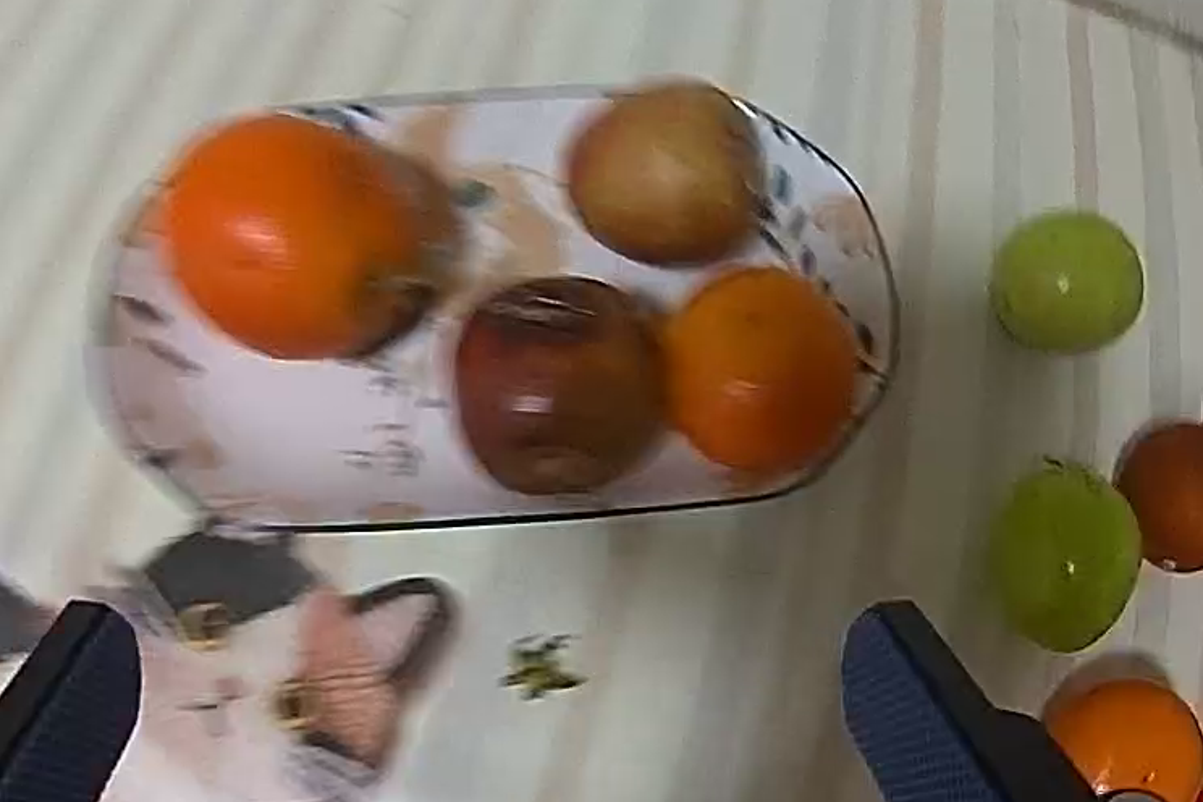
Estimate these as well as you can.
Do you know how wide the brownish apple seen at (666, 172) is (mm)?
66 mm

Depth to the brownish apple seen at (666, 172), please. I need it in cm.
30.5 cm or so.

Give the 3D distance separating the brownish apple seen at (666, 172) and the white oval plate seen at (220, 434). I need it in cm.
Straight line: 17.0 cm.

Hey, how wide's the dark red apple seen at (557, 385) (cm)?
My estimate is 6.3 cm.

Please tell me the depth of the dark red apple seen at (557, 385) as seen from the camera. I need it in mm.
I'd estimate 274 mm.

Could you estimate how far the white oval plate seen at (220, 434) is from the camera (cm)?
That's 32.6 cm.

